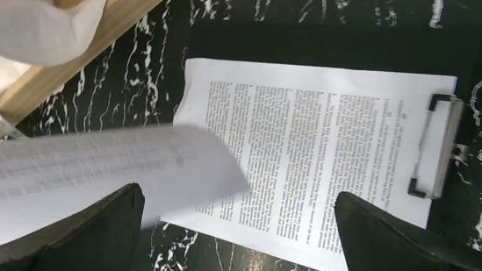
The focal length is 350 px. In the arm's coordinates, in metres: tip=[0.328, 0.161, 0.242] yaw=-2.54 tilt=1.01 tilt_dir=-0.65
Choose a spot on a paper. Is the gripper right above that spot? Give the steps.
Paper: at (312, 133)
Where the gripper would land: (338, 185)
Gap right in the picture ~ -0.024 m
Gap up in the picture ~ 0.053 m
Picture right, in the arm's axes = (cos(yaw), sin(yaw)) = (cos(-2.54), sin(-2.54)) = (-0.824, -0.566)
Picture up, in the arm's axes = (-sin(yaw), cos(yaw)) = (0.566, -0.824)
Move = gap right * picture right + gap up * picture up = -0.024 * (-0.824, -0.566) + 0.053 * (0.566, -0.824) = (0.050, -0.030) m
Goal = tip + move = (0.328, 0.161) + (0.050, -0.030) = (0.378, 0.131) m
Distance to move = sqrt(0.050**2 + (-0.030)**2) = 0.058 m
Lined up (within 0.02 m)? 0.058 >= 0.02, so no
